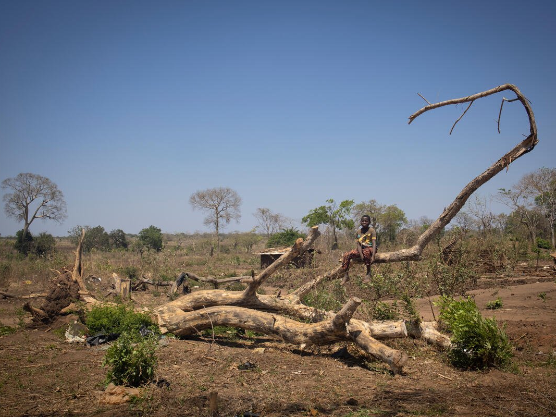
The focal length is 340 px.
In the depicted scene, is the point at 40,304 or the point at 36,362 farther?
the point at 40,304

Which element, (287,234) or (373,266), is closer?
(373,266)

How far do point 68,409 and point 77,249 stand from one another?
7082 millimetres

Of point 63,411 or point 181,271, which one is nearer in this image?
point 63,411

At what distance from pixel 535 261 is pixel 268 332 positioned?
2021cm

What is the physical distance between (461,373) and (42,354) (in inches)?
289

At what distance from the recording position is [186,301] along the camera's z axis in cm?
786

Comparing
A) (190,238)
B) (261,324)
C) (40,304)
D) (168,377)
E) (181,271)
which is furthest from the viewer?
(190,238)

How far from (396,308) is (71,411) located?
564 centimetres

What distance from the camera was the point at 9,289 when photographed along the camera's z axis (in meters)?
14.4

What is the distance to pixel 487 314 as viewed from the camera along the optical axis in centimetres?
866

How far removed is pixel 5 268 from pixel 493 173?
19653mm

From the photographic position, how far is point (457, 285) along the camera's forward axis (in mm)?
8245

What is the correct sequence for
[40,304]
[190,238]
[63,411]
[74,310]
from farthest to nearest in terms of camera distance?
[190,238]
[40,304]
[74,310]
[63,411]

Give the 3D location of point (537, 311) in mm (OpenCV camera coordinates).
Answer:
(6530, 2607, 8381)

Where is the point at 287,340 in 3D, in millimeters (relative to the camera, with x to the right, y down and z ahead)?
(182, 2504, 6480)

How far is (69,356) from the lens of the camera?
651cm

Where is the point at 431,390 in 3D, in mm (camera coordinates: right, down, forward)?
(1992, 2368, 4371)

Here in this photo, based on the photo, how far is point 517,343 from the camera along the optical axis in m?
6.10

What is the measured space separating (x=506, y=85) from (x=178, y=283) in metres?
11.0

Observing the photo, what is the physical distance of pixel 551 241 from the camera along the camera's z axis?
33.2m

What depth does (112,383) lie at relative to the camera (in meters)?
4.71

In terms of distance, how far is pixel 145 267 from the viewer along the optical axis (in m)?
18.2
